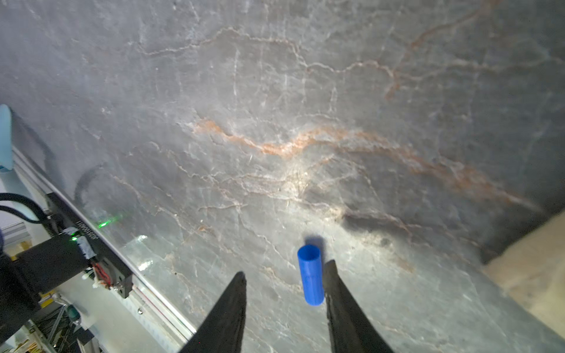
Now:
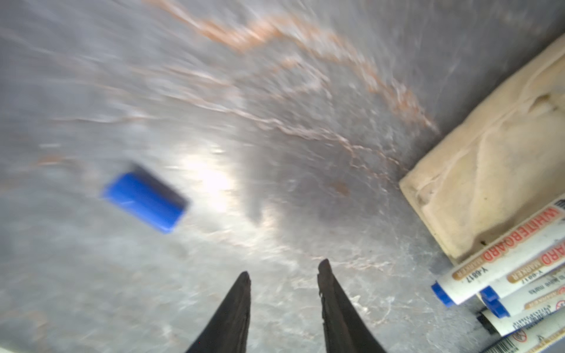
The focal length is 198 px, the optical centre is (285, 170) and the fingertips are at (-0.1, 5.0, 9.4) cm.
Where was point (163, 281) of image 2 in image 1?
[264, 312]
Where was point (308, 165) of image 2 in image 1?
[362, 241]
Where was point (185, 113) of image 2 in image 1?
[261, 201]
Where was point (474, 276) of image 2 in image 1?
out of view
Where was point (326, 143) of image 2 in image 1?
[375, 222]
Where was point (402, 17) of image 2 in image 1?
[437, 99]
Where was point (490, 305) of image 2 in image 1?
out of view
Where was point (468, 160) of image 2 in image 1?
out of view
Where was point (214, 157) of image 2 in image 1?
[284, 231]
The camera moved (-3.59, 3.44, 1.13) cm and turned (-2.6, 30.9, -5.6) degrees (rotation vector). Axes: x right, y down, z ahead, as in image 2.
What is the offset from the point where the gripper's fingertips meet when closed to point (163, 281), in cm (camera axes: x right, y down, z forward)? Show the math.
Match in image 1: (264, 312)
Lens distortion: small, but non-square pixels can throw off triangulation
Depth by eye ≈ 12.8 cm
Right of the camera ≈ -8.0 cm
Down from the camera ≈ 6.8 cm
From the fingertips = (right, down, depth) − fingertips = (-8.0, 6.8, 12.8) − (-0.1, 5.0, 9.4) = (-7.9, 1.8, 3.4) cm
Between the fingers? no
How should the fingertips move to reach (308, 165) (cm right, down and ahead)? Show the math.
Match in image 1: (362, 241)
Lens distortion: small
With the camera's turn undone = (362, 241) rotated by (2.6, -30.9, 5.6) degrees = (245, 229)
Shift in y = 229 − 165 = 64 px
Pixels from centre = 229 − 170 = 59 px
Depth = (focal length × move down − pixels from centre × move ahead) ÷ shift = (198 × 3.44 − 59 × 1.13) ÷ 64 = (681.12 − 66.67) ÷ 64 = 614.45 ÷ 64 = 9.6 cm
Right of the camera = (x − centre x) × depth ÷ focal length = (308 − 285) × 9.6 ÷ 198 = 1.1 cm
Down from the camera = (y − centre y) × depth ÷ focal length = (165 − 170) × 9.6 ÷ 198 = -0.2 cm
From the fingertips = (right, down, depth) − fingertips = (1.1, -0.2, 9.6) − (-0.1, 5.0, 9.4) = (1.2, -5.2, 0.2) cm
Between the fingers? no
